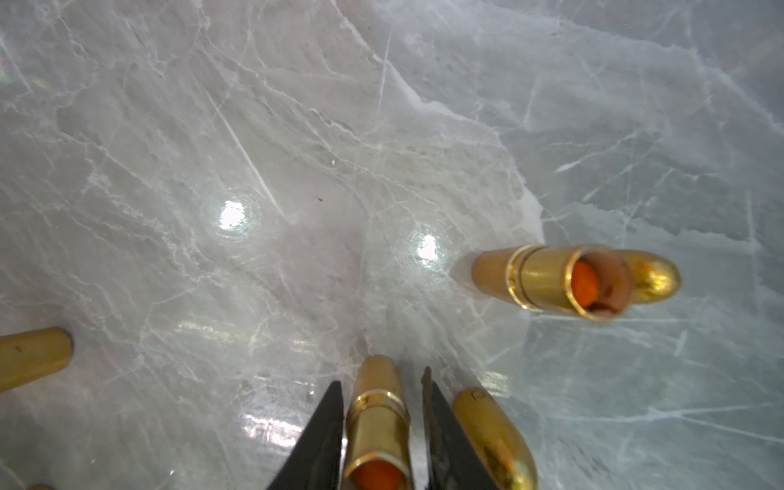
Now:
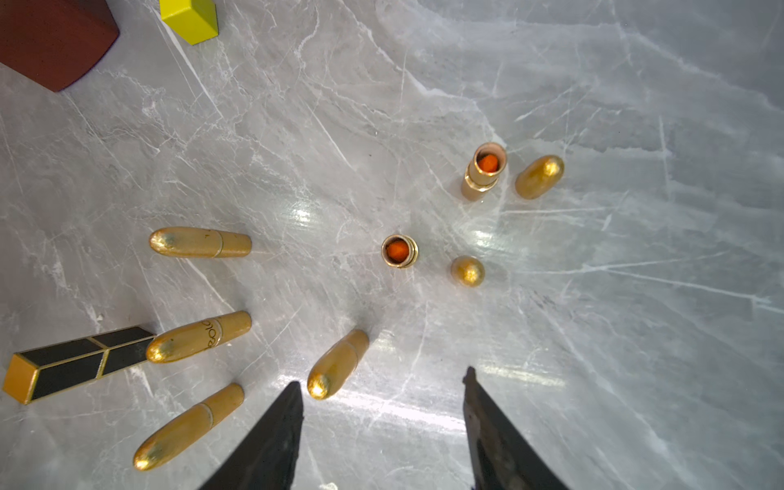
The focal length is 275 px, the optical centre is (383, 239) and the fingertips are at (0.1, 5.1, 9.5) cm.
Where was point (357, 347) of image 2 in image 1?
out of view
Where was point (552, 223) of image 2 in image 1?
[606, 340]
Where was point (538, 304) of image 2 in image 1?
[585, 472]
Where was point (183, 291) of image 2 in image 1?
out of view
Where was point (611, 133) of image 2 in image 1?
[687, 208]
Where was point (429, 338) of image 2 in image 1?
out of view
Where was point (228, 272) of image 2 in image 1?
[17, 404]
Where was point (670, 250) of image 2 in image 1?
[761, 389]
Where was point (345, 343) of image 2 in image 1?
out of view
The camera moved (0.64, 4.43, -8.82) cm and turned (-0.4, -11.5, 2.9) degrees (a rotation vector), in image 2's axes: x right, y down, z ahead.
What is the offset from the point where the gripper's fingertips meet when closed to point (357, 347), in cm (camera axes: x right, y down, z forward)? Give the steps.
In image 1: out of view, so can't triangulate
Depth ≈ 18.1 cm
Right of the camera ≈ -1.7 cm
Down from the camera ≈ 6.6 cm
From the fingertips = (right, down, depth) − fingertips = (-1.7, 6.6, 18.1) − (0.1, 5.1, 9.5) = (-1.8, 1.5, 8.6) cm
Would the fingertips close on that exact spot? no
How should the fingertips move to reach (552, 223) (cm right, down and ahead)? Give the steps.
In image 1: (606, 340)
Lens distortion: small
Without the rotation = (606, 340) rotated by (0.4, 11.5, -2.9) degrees = (723, 345)
Shift in x = 723 − 552 = 171 px
Pixels from centre = 723 − 383 = 340 px
Depth = (focal length × move right − pixels from centre × move ahead) / shift = (275 × 0.64 − 340 × (-8.82)) / 171 = (176 − (-2998.8)) / 171 = 3174.8 / 171 = 18.6 cm
Right of the camera = (x − centre x) × depth / focal length = (552 − 383) × 18.6 / 275 = 11.4 cm
Down from the camera = (y − centre y) × depth / focal length = (223 − 239) × 18.6 / 275 = -1.1 cm
From the fingertips = (right, down, depth) − fingertips = (11.4, -1.1, 18.6) − (0.1, 5.1, 9.5) = (11.3, -6.2, 9.1) cm
Would the fingertips close on that exact spot? no
